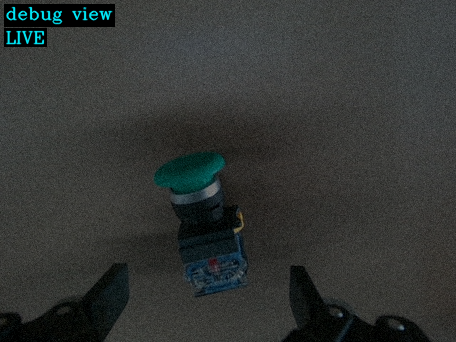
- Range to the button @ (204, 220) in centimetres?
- 14.8 cm
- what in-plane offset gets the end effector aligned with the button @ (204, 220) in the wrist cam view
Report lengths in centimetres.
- left: 0.3 cm, then up: 3.5 cm
